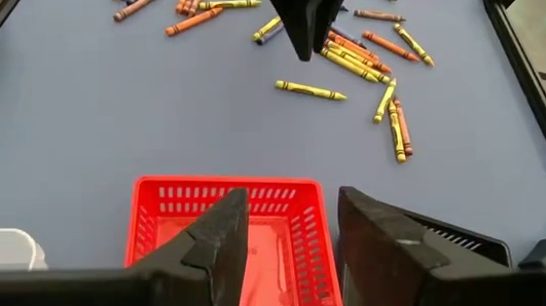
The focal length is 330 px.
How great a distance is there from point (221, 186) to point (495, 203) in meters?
0.33

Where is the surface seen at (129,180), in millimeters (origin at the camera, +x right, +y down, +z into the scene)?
(-135, 25, 307)

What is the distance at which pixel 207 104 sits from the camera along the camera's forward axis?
37.3 cm

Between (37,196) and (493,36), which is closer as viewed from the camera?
(37,196)

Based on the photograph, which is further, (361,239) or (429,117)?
(429,117)

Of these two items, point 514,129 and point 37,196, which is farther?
point 514,129

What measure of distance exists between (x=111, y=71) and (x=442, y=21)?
1.779ft

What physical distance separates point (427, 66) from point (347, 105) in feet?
0.58

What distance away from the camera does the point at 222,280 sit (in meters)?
0.07

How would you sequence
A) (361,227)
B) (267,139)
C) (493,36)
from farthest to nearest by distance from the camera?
(493,36), (267,139), (361,227)

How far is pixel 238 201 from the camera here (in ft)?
0.30

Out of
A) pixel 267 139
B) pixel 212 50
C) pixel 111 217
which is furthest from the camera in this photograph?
pixel 212 50

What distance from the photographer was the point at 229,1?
0.46m

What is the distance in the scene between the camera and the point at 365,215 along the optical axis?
0.09 m

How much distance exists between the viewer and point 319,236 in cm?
27.4

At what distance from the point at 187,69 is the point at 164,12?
10.1 cm

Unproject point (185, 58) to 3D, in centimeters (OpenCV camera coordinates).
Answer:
(-10.6, -11.5, 40.0)

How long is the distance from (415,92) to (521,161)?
163 millimetres

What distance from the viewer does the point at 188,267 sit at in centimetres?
5.8

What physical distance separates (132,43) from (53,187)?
193 mm

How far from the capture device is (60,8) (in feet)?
1.28

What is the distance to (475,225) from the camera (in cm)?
38.1

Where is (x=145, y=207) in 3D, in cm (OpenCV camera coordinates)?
(-10.0, 4.3, 26.0)
